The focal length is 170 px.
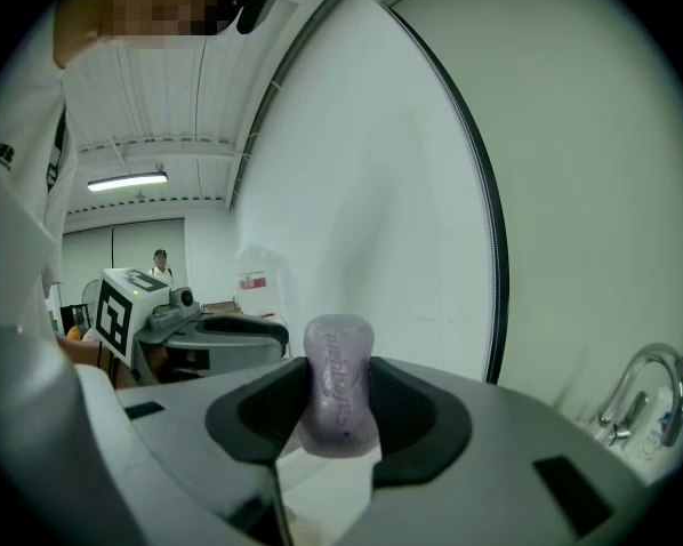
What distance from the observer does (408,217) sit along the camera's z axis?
0.386 m

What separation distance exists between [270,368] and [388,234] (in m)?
0.415

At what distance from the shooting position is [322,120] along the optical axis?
605mm

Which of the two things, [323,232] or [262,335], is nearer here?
[262,335]

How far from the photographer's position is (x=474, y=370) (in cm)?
28.5

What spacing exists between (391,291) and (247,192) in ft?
7.579

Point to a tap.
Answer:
[616,392]

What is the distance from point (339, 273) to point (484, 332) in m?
0.455

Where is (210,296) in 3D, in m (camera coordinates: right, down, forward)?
(-2.710, 0.490, 3.045)

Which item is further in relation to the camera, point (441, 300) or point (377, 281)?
point (377, 281)

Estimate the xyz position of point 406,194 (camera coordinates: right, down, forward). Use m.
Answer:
(0.156, -0.188, 0.382)

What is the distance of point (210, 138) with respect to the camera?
1.492 metres

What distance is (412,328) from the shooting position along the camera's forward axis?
0.401 metres

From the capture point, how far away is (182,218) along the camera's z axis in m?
2.740

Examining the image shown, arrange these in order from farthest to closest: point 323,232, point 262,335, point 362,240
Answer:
1. point 323,232
2. point 362,240
3. point 262,335

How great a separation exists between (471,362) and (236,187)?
367.6 centimetres

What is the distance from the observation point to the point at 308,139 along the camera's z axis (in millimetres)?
702

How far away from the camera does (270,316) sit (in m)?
1.080
